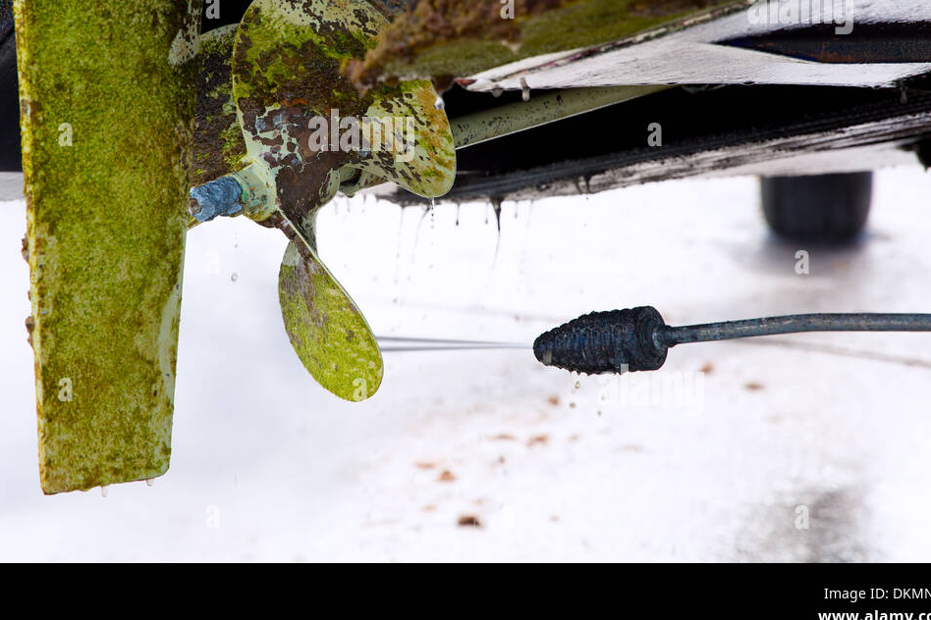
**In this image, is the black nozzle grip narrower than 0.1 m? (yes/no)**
yes

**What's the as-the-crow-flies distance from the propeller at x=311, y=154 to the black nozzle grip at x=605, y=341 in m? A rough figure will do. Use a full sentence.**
Measured in 3D, the distance from the propeller at x=311, y=154 to the black nozzle grip at x=605, y=341 is 0.4 m.

